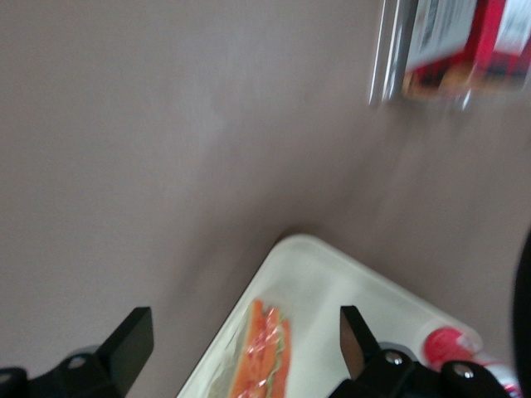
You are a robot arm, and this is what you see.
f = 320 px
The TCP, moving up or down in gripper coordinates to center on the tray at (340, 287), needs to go 6 cm down.
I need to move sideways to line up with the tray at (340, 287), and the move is 8 cm to the right.
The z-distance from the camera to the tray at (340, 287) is 33 cm.
